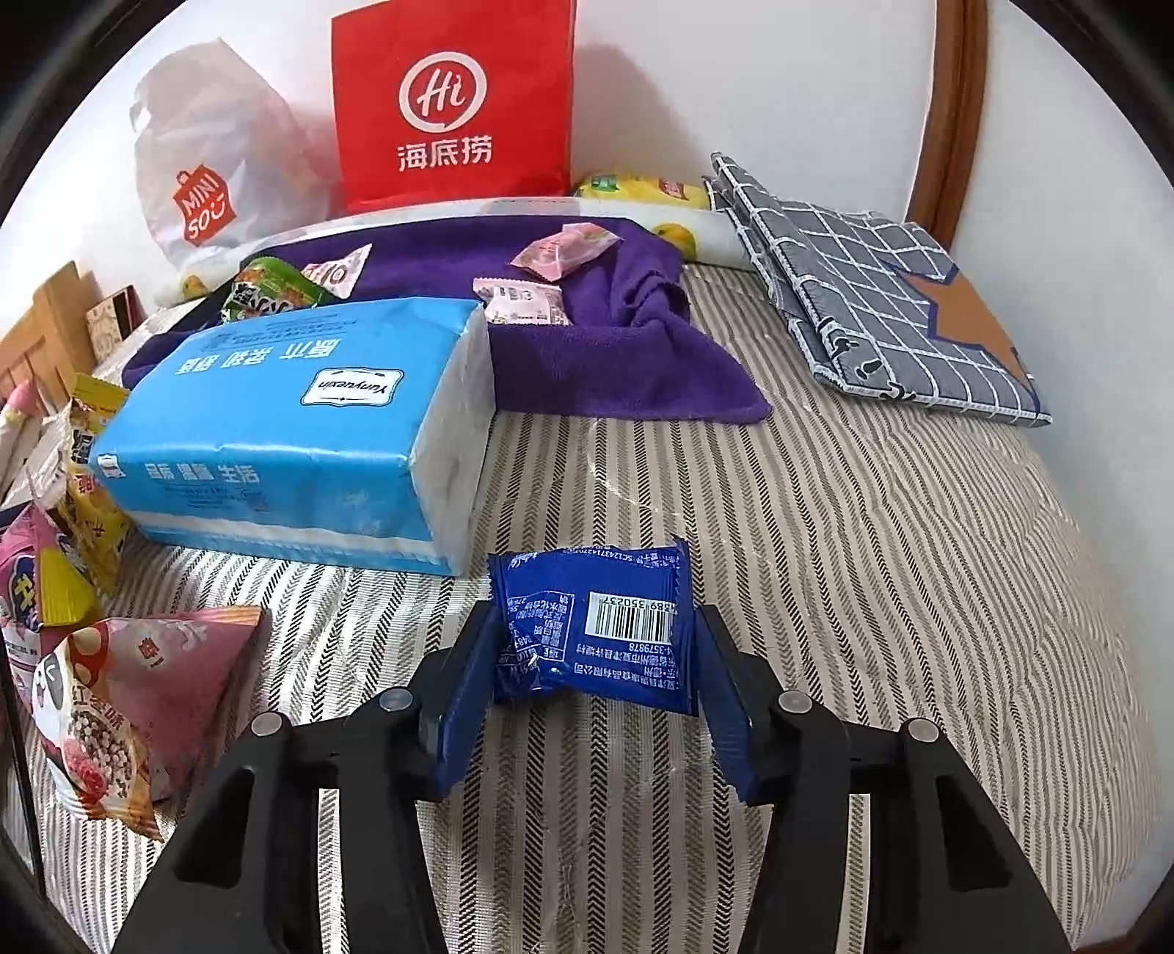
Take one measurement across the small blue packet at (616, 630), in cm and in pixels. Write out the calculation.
Actual size ≈ 4.6 cm
Endpoints: (509, 636), (692, 627)
Apparent size = √((692 - 509)² + (636 - 627)²) = 183 px
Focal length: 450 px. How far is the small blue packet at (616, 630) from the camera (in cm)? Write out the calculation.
Distance from the camera = focal length · actual size / apparent size = 450 · 4.6 / 183 = 11.3 cm
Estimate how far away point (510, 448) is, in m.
0.17
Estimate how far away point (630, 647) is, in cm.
10.3
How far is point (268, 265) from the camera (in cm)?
19.7
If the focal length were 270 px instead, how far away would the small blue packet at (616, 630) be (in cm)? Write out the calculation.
Distance from the camera = focal length · actual size / apparent size = 270 · 4.6 / 183 = 6.8 cm
